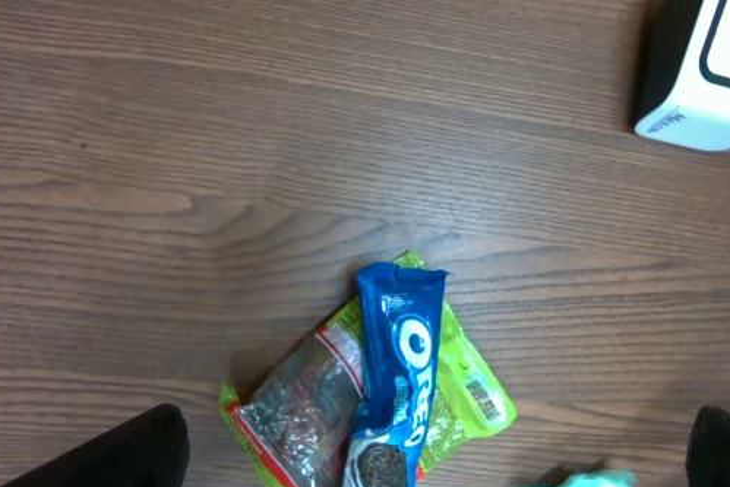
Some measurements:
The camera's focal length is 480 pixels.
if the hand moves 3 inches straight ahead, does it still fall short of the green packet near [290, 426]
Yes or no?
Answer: Yes.
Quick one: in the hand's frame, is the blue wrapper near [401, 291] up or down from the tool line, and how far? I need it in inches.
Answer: down by 2.7
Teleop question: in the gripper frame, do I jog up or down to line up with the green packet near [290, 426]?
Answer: down
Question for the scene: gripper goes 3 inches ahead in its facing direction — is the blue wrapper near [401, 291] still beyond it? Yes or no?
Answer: Yes.
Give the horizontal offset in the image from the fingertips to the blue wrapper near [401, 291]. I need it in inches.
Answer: left by 0.7
